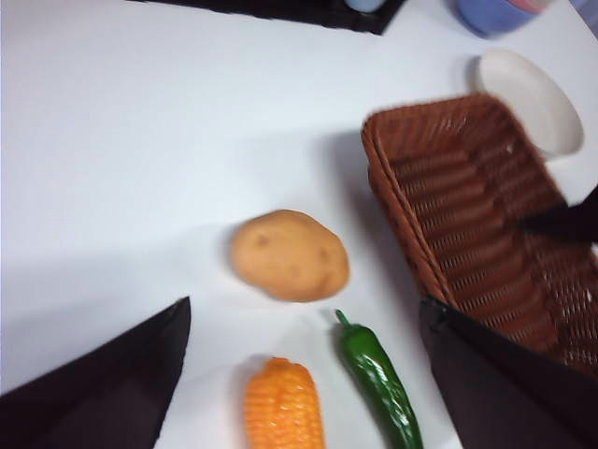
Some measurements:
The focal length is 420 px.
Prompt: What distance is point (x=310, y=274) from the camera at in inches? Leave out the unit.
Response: 11.7

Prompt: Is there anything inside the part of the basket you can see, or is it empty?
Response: It looks empty

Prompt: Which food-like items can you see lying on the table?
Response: A potato, a green pepper and an orange corn cob

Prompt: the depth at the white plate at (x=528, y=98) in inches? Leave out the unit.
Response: 25.6

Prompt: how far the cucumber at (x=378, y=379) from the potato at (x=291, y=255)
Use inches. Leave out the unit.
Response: 4.4

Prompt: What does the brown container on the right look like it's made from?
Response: It looks like woven wicker or a plastic imitation of it.

